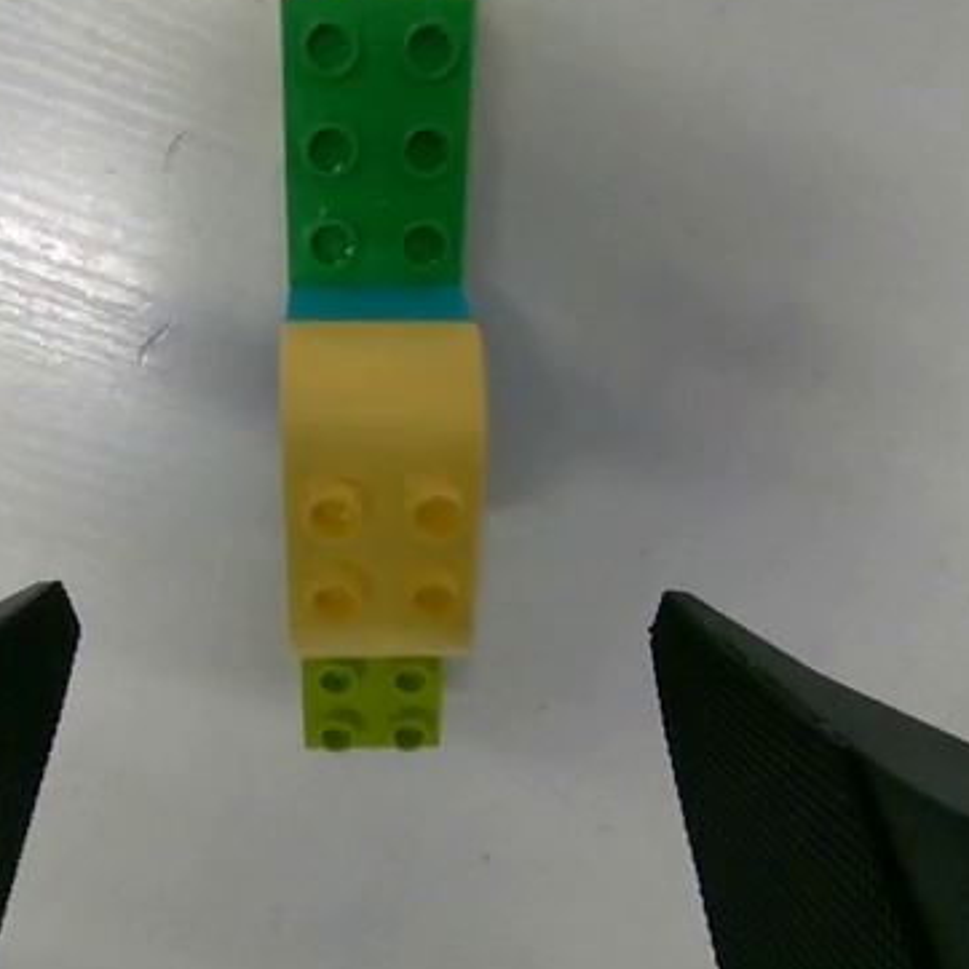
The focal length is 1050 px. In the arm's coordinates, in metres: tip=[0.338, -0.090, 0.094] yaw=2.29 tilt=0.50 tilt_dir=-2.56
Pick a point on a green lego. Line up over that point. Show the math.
Green lego: pixel (378, 60)
Where the gripper would land: (356, 545)
Gap right in the picture ≈ 0.005 m
Gap up in the picture ≈ 0.073 m
Picture right, in the arm's axes = (cos(yaw), sin(yaw)) = (cos(2.29), sin(2.29)) = (-0.659, 0.752)
Picture up, in the arm's axes = (-sin(yaw), cos(yaw)) = (-0.752, -0.659)
Move = gap right · picture right + gap up · picture up = 0.005 · (-0.659, 0.752) + 0.073 · (-0.752, -0.659) = (-0.058, -0.044) m
Target = tip + move = (0.338, -0.090) + (-0.058, -0.044) = (0.280, -0.134) m
Distance to move = √((-0.058)² + (-0.044)²) = 0.073 m
Lined up already (within 0.02 m)? 0.073 ≥ 0.02, so no
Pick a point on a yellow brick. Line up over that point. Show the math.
Yellow brick: pixel (384, 400)
Where the gripper would land: (356, 545)
Gap right in the picture ≈ 0.005 m
Gap up in the picture ≈ 0.024 m
Picture right, in the arm's axes = (cos(yaw), sin(yaw)) = (cos(2.29), sin(2.29)) = (-0.659, 0.752)
Picture up, in the arm's axes = (-sin(yaw), cos(yaw)) = (-0.752, -0.659)
Move = gap right · picture right + gap up · picture up = 0.005 · (-0.659, 0.752) + 0.024 · (-0.752, -0.659) = (-0.021, -0.012) m
Target = tip + move = (0.338, -0.090) + (-0.021, -0.012) = (0.317, -0.102) m
Distance to move = √((-0.021)² + (-0.012)²) = 0.024 m
Lined up already (within 0.02 m)? 0.024 ≥ 0.02, so no
